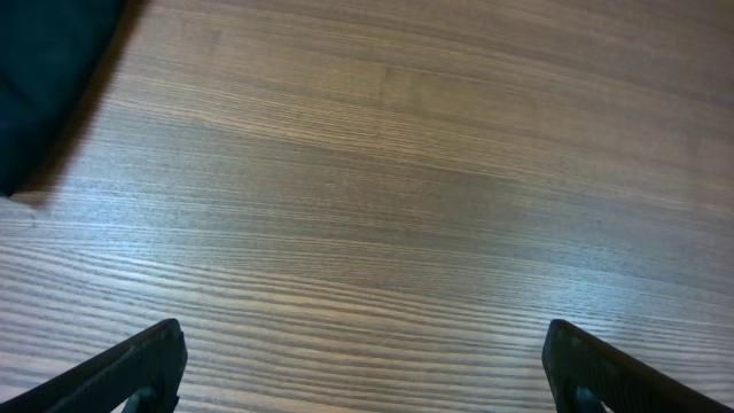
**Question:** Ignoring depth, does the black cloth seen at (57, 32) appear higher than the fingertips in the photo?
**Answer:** Yes.

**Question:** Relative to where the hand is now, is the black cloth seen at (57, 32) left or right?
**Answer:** Left.

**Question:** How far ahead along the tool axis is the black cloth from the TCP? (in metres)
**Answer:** ~0.245 m.

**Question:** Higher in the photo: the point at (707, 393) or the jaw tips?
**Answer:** The jaw tips.

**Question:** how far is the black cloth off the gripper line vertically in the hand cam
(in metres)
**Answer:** 0.068 m up.

